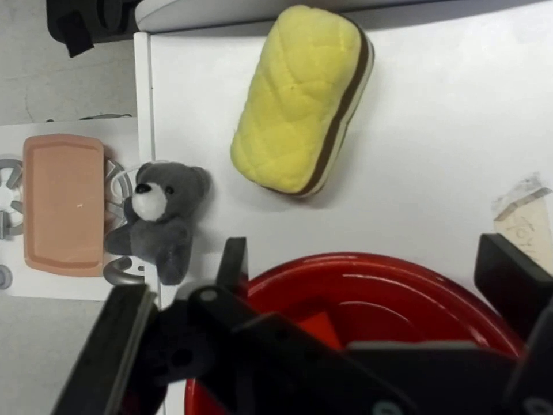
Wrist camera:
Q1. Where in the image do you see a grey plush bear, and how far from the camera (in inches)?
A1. x=164, y=217, 8.6 inches

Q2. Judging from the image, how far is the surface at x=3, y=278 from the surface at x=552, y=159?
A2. 32.1 inches

